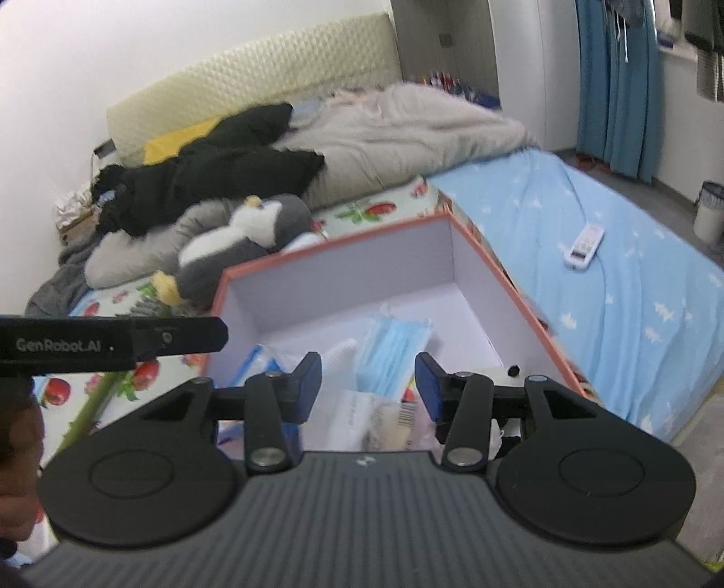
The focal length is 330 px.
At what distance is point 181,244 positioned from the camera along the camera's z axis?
690 millimetres

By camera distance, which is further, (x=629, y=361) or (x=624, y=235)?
(x=624, y=235)

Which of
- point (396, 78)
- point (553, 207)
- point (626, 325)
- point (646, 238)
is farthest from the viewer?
point (396, 78)

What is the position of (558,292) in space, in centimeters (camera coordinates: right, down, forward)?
(27.1, 2.1, 42.3)

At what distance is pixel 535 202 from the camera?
612mm

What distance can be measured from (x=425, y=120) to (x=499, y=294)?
79.2 centimetres

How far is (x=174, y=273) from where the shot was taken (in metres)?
0.478

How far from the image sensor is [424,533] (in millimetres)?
38

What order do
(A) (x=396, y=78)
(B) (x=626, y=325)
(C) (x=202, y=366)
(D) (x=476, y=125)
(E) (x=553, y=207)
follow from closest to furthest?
(C) (x=202, y=366)
(B) (x=626, y=325)
(E) (x=553, y=207)
(D) (x=476, y=125)
(A) (x=396, y=78)

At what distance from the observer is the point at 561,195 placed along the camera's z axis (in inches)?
24.32

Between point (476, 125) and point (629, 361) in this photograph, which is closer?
point (629, 361)

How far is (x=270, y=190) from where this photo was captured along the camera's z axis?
659mm

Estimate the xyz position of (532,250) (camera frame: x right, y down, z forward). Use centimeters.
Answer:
(27.0, -4.5, 50.4)

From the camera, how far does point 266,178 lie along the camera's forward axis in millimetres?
649

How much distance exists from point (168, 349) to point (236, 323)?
0.274 meters

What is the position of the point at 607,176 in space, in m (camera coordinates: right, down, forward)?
(1.597, -0.682, 1.747)

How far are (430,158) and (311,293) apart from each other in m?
0.504

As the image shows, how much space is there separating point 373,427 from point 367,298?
0.213m

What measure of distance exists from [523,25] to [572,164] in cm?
102.5

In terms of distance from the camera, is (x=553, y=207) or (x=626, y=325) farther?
(x=553, y=207)

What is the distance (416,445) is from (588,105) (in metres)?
2.460

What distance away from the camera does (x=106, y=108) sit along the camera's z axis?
1.418 metres

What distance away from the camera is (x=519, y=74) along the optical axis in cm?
154.3
